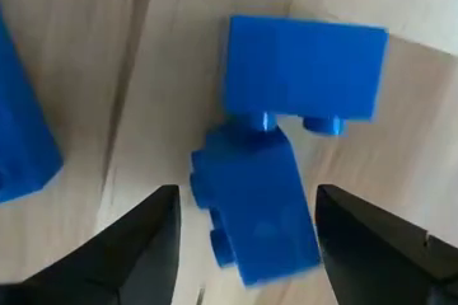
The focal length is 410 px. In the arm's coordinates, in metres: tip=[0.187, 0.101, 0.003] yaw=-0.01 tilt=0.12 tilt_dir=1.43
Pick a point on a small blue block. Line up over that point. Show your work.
Small blue block: pixel (247, 186)
Where the gripper would land: (254, 199)
Gap right in the picture ≈ -0.003 m
Gap up in the picture ≈ 0.009 m
Picture right, in the arm's axes = (cos(yaw), sin(yaw)) = (cos(-0.01), sin(-0.01)) = (1.000, -0.010)
Picture up, in the arm's axes = (-sin(yaw), cos(yaw)) = (0.010, 1.000)
Move = gap right * picture right + gap up * picture up = -0.003 * (1.000, -0.010) + 0.009 * (0.010, 1.000) = (-0.003, 0.009) m
Target = tip + move = (0.187, 0.101) + (-0.003, 0.009) = (0.184, 0.110) m
Length of the move = sqrt((-0.003)^2 + 0.009^2) = 0.009 m
Lined up before the move (within 0.02 m)? 0.009 < 0.02, so yes
